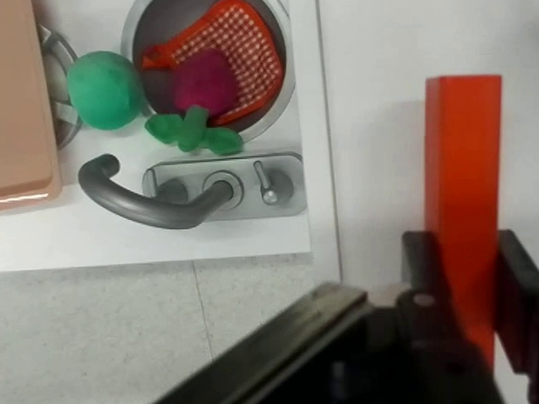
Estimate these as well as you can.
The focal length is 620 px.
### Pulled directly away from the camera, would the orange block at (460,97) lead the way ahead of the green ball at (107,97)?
No

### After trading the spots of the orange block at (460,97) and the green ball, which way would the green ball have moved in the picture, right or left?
Right

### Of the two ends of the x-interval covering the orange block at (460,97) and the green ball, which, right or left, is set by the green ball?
Left

